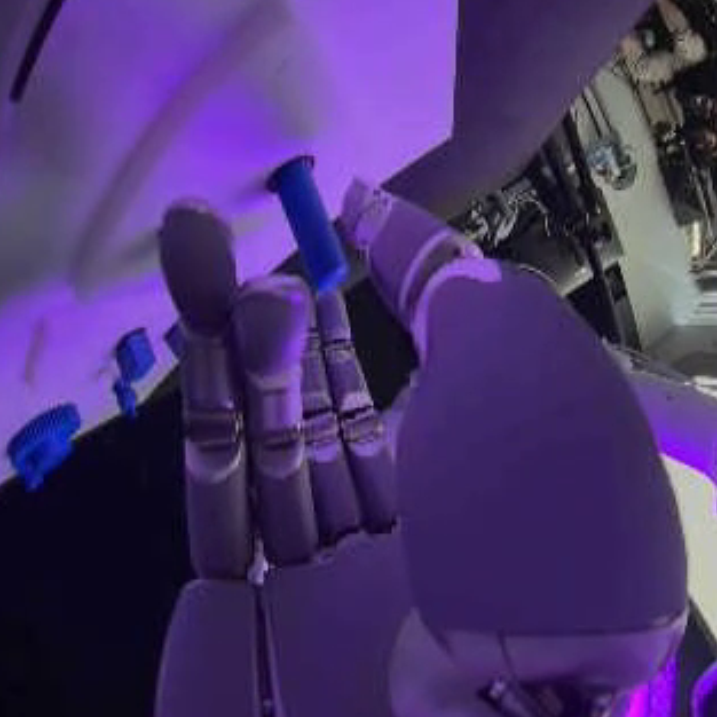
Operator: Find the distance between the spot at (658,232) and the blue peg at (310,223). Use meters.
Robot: Measured point to point, the spot at (658,232) and the blue peg at (310,223) are 3.361 meters apart.
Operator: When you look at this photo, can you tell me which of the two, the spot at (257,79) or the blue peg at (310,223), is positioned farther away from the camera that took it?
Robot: In terms of distance to the camera, between the spot at (257,79) and the blue peg at (310,223) the larger belongs to the blue peg at (310,223).
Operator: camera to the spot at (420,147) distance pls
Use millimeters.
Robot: The spot at (420,147) lies at roughly 188 millimeters from the camera.
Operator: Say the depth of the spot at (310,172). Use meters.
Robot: The distance from the camera to the spot at (310,172) is 0.121 meters.
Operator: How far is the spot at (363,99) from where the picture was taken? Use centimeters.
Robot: The distance from the camera to the spot at (363,99) is 11.2 centimeters.
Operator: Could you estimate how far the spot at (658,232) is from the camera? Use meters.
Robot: Relative to the camera, the spot at (658,232) sits at a depth of 1.846 meters.
